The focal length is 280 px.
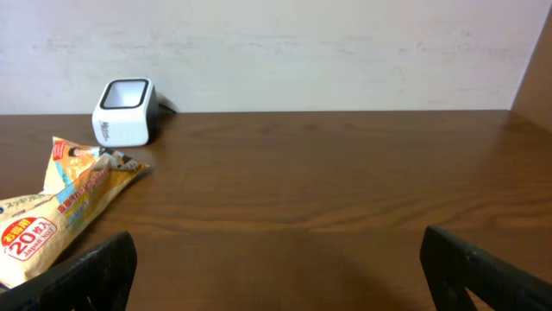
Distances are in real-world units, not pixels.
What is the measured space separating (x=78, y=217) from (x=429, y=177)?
45.0cm

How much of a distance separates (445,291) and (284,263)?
0.704 ft

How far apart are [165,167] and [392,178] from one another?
34.2 centimetres

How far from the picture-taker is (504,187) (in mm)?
385

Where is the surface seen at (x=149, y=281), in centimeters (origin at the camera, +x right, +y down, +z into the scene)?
(-11.9, 12.2, 26.6)

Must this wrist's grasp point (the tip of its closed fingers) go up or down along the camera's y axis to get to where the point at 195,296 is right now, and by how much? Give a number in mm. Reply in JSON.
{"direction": "down", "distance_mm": 94}

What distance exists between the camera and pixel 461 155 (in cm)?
45.7

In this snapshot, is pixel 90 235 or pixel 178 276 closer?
pixel 178 276

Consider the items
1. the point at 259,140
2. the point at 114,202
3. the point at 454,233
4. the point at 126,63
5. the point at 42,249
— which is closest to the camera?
the point at 42,249

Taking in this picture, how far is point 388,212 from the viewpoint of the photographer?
34.6 centimetres

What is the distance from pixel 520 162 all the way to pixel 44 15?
2.833 feet

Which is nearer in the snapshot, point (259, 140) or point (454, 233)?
point (454, 233)

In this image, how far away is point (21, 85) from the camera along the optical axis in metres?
0.579

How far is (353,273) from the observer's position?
0.892ft

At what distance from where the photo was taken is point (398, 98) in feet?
1.993

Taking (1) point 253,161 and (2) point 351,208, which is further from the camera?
(1) point 253,161

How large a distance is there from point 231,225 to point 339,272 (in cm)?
13.0

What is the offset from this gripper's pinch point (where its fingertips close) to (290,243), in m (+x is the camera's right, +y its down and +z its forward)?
(0.019, 0.062, 0.210)

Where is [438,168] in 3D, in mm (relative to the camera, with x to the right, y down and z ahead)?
(252, 22, 425)

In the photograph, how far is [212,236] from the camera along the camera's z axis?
1.032 feet

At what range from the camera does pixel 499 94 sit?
23.93 inches

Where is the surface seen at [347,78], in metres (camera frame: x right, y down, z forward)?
(0.154, -0.159, 0.584)

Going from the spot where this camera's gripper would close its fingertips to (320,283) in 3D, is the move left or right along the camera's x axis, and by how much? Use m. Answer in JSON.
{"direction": "right", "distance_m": 0.045}

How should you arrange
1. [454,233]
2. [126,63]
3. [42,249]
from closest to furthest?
1. [42,249]
2. [454,233]
3. [126,63]

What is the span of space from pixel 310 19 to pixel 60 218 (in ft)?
1.620

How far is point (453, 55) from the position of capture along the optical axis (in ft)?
1.854

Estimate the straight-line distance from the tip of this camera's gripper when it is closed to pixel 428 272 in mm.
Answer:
52
